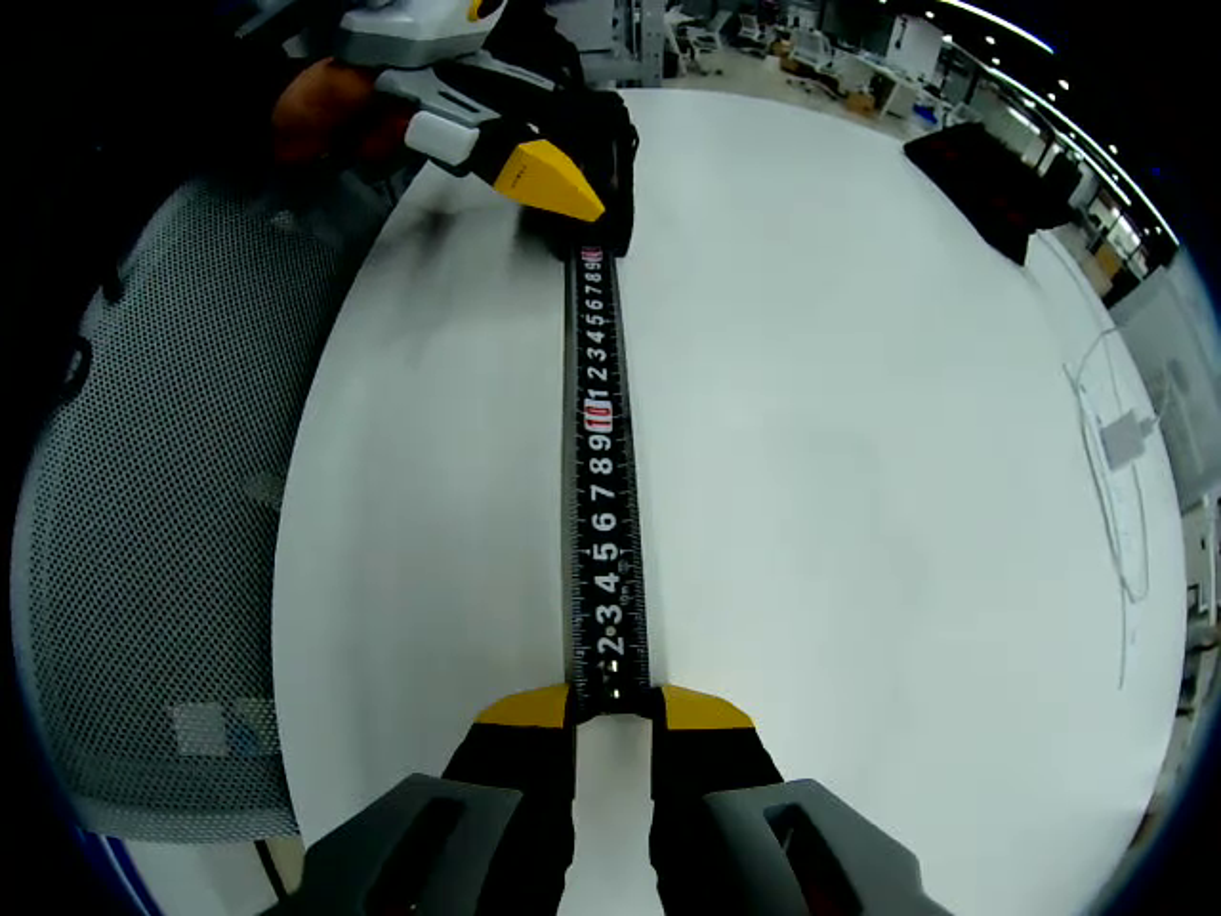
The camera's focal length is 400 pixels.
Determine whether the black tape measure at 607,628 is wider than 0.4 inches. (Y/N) Y
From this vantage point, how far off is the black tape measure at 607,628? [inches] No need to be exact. That's 4 inches.
